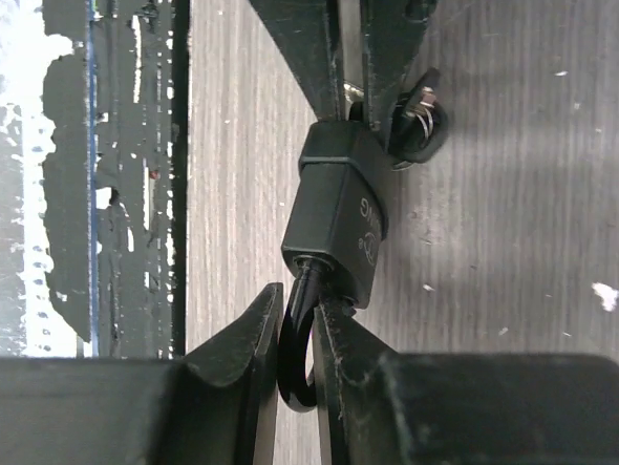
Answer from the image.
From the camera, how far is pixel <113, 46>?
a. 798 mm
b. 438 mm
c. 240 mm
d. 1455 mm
c.
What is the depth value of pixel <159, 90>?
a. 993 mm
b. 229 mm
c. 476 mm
b.
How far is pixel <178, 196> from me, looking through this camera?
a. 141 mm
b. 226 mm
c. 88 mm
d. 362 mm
b.
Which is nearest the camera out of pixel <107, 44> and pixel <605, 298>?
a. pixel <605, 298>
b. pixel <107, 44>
a.
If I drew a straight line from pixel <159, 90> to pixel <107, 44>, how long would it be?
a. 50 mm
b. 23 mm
a.
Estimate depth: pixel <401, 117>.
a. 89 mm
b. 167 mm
b.
